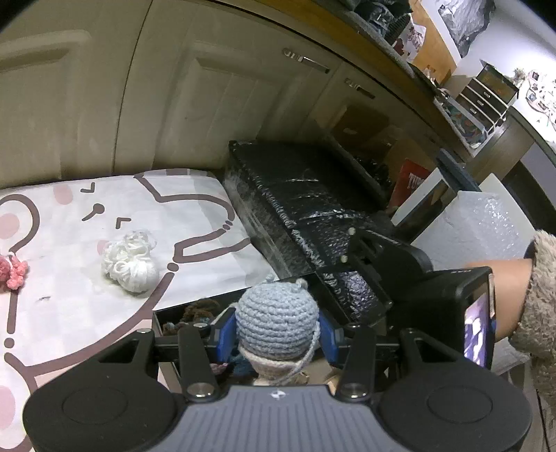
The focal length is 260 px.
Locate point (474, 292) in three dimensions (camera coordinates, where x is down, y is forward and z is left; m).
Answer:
(0.020, 0.105, -0.102)

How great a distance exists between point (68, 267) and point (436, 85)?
84.30 inches

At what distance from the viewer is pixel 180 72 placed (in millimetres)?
278

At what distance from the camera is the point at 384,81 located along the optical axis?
452mm

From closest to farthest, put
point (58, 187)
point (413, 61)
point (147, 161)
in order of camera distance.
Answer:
point (58, 187) < point (147, 161) < point (413, 61)

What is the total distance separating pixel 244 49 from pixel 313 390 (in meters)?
0.409

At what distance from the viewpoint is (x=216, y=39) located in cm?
25.7

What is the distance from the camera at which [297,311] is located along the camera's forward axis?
12.7 centimetres

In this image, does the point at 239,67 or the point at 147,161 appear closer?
the point at 239,67

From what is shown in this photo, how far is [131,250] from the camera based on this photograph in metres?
0.243

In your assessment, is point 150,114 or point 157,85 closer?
point 157,85

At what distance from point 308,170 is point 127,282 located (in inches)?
13.32

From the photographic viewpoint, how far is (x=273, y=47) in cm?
30.6

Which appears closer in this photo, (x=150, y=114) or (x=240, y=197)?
(x=150, y=114)

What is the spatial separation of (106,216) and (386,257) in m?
0.341

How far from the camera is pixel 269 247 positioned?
0.374 meters

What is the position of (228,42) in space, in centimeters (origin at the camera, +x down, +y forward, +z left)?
(-29.5, 26.9, 6.8)

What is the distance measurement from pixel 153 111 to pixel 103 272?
0.782ft

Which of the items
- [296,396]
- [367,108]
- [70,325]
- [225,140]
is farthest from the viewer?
[367,108]

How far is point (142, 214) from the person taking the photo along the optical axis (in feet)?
1.079

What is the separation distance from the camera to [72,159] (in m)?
0.280

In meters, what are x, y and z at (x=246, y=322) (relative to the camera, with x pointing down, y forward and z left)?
(0.036, 0.130, 0.016)

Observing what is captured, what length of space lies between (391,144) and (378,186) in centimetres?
36.4
